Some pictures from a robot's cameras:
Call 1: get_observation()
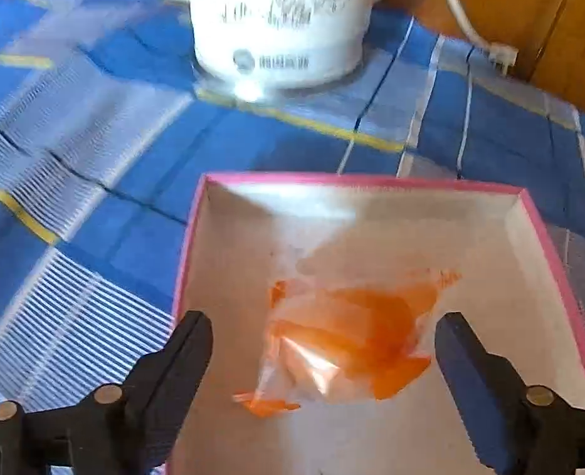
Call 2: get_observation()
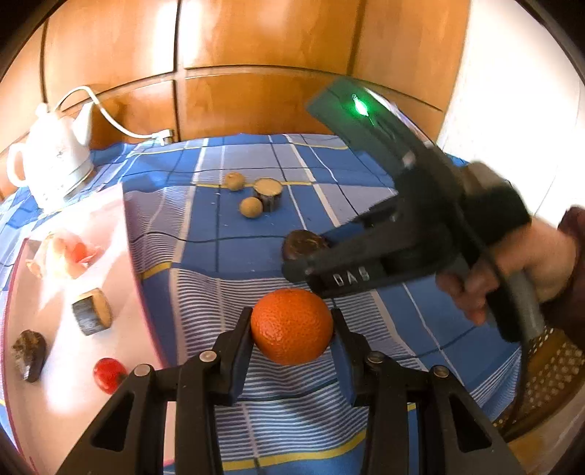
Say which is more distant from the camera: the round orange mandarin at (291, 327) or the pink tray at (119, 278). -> The pink tray sits farther back.
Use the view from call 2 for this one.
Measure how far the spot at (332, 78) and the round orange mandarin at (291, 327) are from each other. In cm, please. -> They're about 53.8 cm apart.
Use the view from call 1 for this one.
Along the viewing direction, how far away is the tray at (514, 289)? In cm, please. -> Estimated at 18.9 cm.
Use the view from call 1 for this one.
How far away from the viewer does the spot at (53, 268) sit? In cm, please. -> 18.7 cm from the camera.
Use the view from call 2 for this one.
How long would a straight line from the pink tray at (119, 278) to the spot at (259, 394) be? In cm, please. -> Around 15.6 cm, point to point.
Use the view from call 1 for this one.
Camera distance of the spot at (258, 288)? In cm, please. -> It's about 18.6 cm away.
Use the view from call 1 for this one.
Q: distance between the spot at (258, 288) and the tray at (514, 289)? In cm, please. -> Best guess: 13.9 cm.
